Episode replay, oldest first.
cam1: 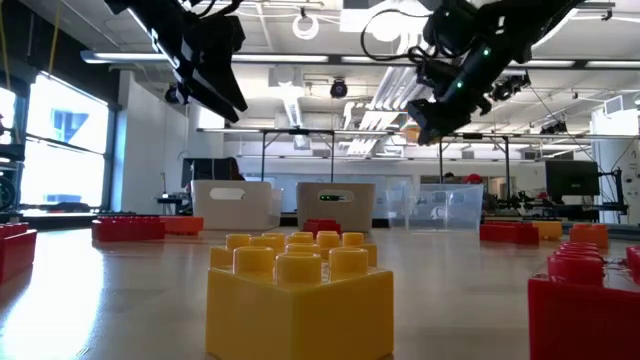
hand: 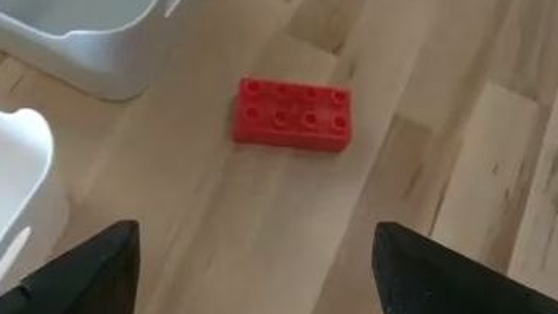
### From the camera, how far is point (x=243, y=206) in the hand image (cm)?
28.2 centimetres

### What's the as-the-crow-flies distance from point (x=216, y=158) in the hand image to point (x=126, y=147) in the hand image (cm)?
5.1 centimetres

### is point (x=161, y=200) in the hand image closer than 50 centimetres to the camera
Yes

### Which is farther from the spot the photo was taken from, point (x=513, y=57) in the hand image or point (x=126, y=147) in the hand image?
Point (x=513, y=57) in the hand image

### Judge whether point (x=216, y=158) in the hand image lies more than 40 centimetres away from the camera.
No

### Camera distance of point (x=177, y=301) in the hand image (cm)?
25.9 centimetres

